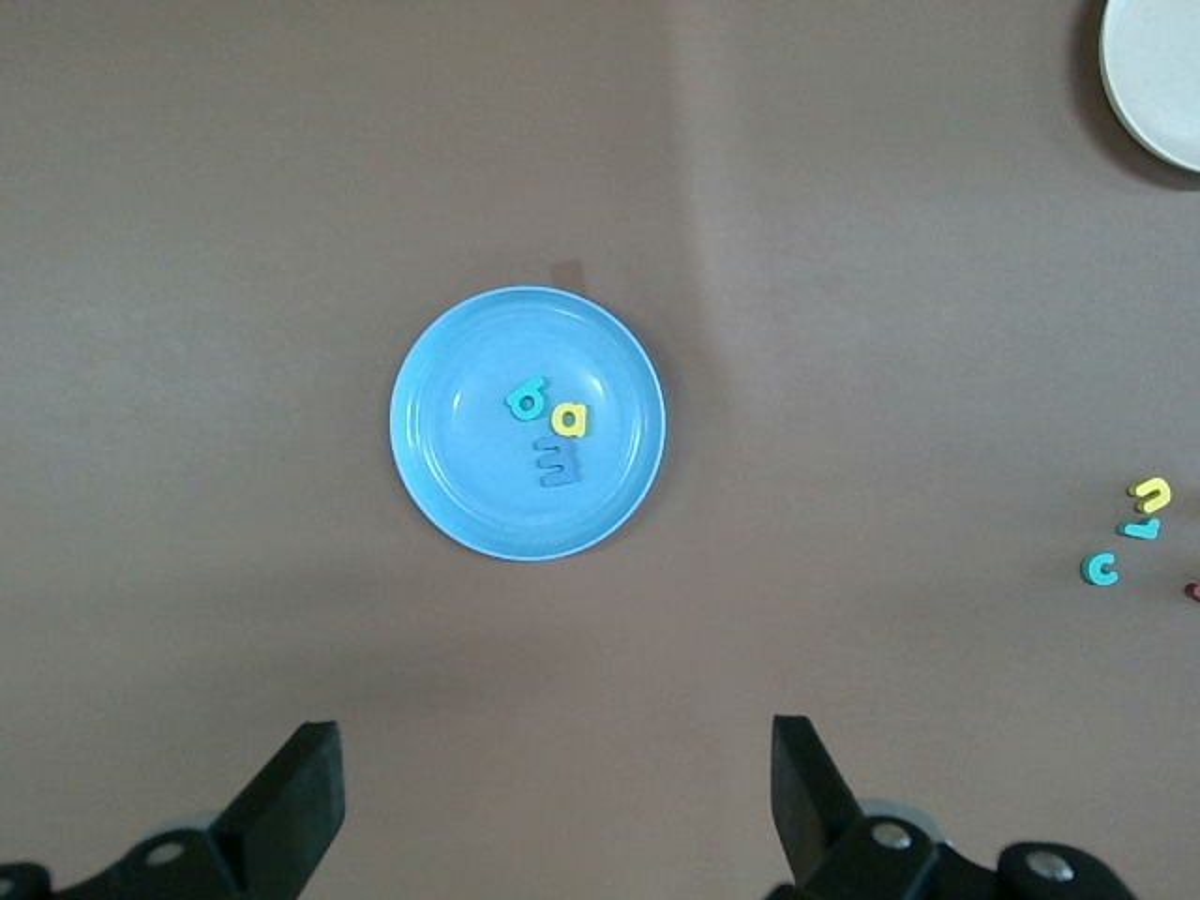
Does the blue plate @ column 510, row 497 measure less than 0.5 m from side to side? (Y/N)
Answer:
Y
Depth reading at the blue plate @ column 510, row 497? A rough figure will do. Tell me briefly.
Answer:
Estimated at 0.54 m.
